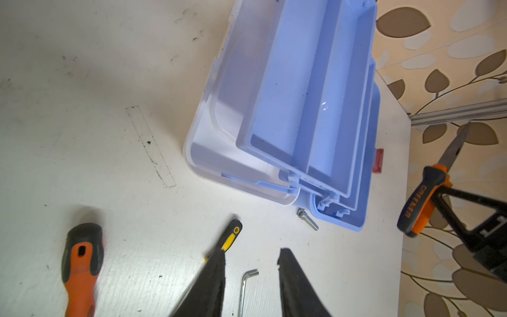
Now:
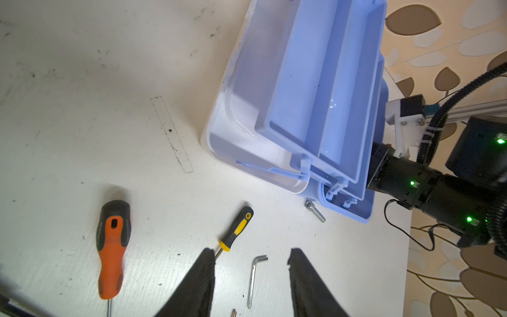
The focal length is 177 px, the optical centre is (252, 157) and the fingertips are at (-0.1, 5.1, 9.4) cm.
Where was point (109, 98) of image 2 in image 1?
[77, 110]
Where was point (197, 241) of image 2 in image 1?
[181, 260]
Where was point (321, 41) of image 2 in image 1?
[309, 46]
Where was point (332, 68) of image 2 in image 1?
[321, 75]
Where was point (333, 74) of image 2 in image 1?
[322, 82]
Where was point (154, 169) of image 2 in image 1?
[131, 186]
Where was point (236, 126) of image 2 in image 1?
[222, 135]
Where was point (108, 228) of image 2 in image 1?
[75, 257]
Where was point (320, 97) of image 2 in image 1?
[309, 107]
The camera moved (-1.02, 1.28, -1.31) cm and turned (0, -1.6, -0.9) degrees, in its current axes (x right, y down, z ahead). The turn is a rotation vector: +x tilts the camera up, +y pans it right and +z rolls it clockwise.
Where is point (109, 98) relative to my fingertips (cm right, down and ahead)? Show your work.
Same point in image 1: (77, 110)
Lens distortion: small
Without the rotation = (77, 110) rotated by (0, 1.6, 0.9) degrees = (87, 109)
Parallax in x = 87 − 109 = -22 px
Pixels from centre = 87 − 252 = -165 px
Depth = (focal length × move right − pixels from centre × move ahead) ÷ parallax = (177 × (-1.02) − (-165) × (-1.31)) ÷ (-22) = (-180.54 − 216.15) ÷ (-22) = -396.69 ÷ (-22) = 18.0 cm
Right of the camera ≈ -14.6 cm
Down from the camera ≈ -5.7 cm
Offset = (right, down, depth) − fingertips = (-14.6, -5.7, 18.0) − (-0.1, 5.1, 9.4) = (-14.5, -10.8, 8.6) cm
Between the fingers? no
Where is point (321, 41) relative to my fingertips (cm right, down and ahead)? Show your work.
Same point in image 1: (309, 46)
Lens distortion: small
Without the rotation = (309, 46) rotated by (0, 1.6, 0.9) degrees = (316, 46)
Parallax in x = 316 − 321 = -5 px, too small to triangulate
Depth by eye ≈ 18.6 cm
Right of the camera ≈ 7.2 cm
Down from the camera ≈ -11.5 cm
Offset = (right, down, depth) − fingertips = (7.2, -11.5, 18.6) − (-0.1, 5.1, 9.4) = (7.3, -16.6, 9.2) cm
Between the fingers? no
